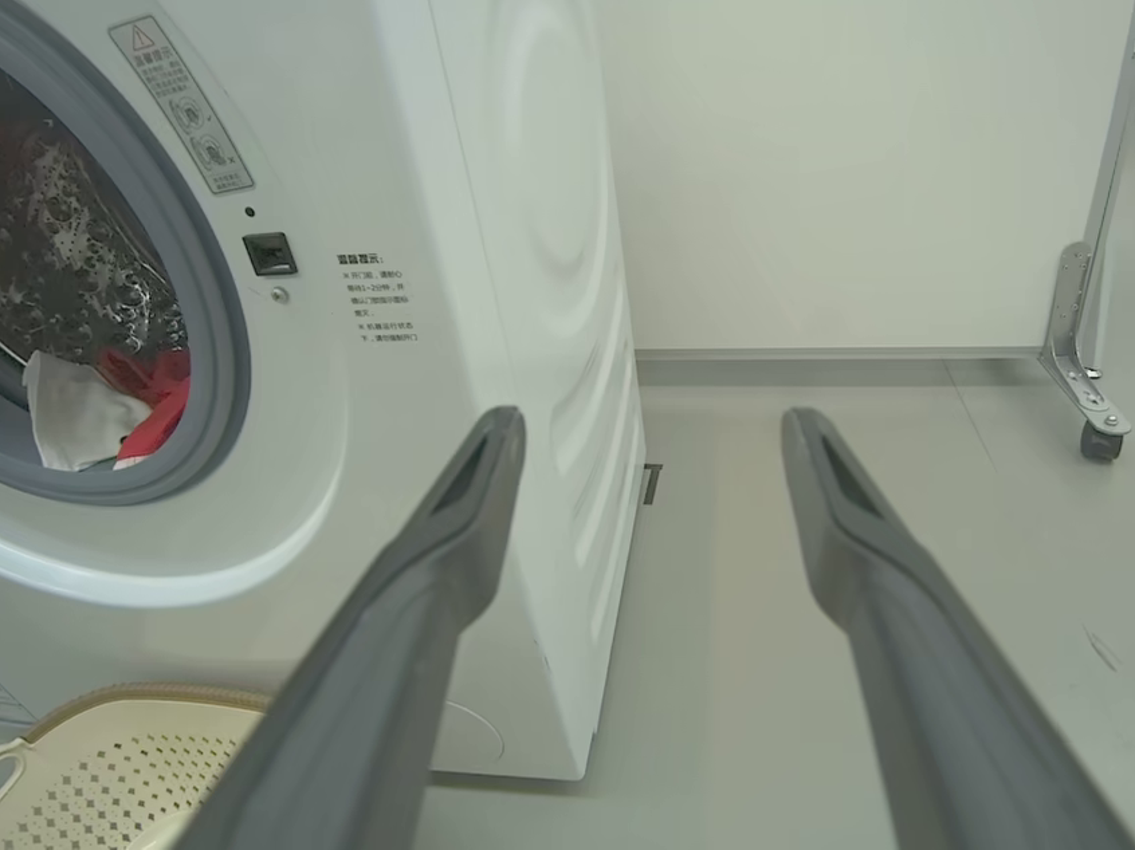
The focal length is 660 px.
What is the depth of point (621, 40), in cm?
83.4
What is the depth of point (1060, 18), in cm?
74.8
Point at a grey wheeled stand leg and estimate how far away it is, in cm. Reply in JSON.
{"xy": [1107, 425], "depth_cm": 82.3}
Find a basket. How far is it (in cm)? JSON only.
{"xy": [124, 754], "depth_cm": 53.2}
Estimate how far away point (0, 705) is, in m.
0.608
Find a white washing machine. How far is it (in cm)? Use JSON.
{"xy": [248, 83], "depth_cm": 27.8}
